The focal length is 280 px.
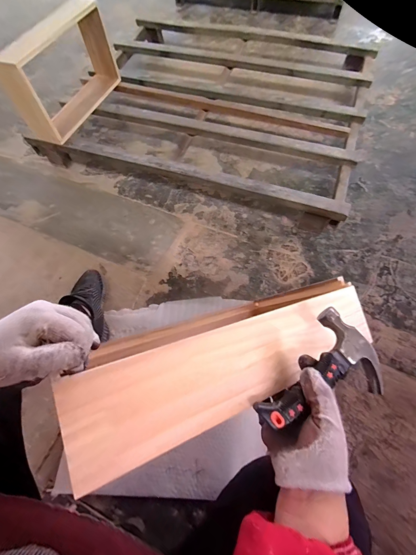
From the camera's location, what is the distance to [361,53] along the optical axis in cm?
119.3

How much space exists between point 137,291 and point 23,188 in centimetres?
68.2

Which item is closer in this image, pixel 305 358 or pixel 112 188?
pixel 305 358

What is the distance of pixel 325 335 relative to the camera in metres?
0.401

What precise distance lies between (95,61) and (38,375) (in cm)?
136.8

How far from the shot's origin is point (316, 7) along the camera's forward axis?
149.7cm

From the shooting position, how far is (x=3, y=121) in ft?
4.127

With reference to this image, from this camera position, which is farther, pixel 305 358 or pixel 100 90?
pixel 100 90

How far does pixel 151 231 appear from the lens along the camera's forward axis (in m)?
0.971

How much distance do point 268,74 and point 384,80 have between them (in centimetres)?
52.5

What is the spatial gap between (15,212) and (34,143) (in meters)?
0.265

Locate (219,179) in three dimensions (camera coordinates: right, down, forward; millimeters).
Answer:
(37, -314, 883)

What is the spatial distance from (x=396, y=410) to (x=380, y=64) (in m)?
1.533

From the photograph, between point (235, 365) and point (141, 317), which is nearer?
point (235, 365)

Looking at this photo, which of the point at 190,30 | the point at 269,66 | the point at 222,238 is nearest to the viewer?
the point at 222,238

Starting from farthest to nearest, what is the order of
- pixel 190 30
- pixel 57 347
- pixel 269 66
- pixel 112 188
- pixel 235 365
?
pixel 190 30, pixel 269 66, pixel 112 188, pixel 235 365, pixel 57 347

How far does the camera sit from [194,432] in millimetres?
284

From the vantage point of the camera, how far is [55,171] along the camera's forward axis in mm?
1127

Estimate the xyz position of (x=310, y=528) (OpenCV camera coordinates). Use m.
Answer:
(0.091, 0.223, 0.245)

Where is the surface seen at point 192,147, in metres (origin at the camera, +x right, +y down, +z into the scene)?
(-0.062, -0.529, 1.126)

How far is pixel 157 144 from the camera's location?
118.2 centimetres

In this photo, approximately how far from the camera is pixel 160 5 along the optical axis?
1693 millimetres

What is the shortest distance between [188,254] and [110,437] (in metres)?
0.713
